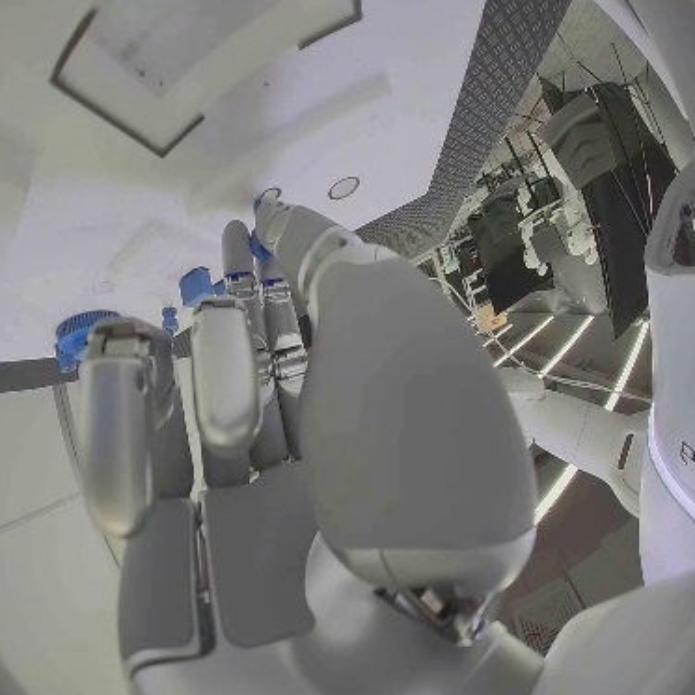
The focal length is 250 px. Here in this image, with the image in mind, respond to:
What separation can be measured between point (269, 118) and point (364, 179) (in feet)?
0.289

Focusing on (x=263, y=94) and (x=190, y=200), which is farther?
(x=190, y=200)

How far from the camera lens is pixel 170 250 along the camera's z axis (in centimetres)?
12.5

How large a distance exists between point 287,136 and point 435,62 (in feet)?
0.246

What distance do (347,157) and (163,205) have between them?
101 mm

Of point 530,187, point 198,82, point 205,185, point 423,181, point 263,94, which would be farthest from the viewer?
point 530,187

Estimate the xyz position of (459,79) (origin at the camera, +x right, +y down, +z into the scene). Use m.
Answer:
(0.062, -0.112, 0.094)

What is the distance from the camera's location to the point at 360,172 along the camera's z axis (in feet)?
0.476

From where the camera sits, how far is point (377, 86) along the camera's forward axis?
0.277 feet

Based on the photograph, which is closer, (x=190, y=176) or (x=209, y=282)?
(x=190, y=176)

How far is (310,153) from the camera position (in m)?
0.109

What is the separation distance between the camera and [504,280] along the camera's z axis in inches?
85.32

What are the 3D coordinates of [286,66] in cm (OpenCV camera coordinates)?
(-2.0, -7.7, 6.2)

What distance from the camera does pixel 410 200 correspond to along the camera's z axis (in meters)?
0.231

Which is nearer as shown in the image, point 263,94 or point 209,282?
point 263,94

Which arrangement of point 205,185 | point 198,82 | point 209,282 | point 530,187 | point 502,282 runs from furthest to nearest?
point 502,282, point 530,187, point 209,282, point 205,185, point 198,82

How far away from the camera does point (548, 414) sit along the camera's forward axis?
0.363 metres

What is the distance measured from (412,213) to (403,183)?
107 millimetres

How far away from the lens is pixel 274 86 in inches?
2.66

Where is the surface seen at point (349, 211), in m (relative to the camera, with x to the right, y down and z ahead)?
(0.002, -0.088, 0.189)

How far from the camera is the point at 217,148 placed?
3.20 inches

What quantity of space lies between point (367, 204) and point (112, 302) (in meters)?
0.217

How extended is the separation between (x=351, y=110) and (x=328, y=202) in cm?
7.0
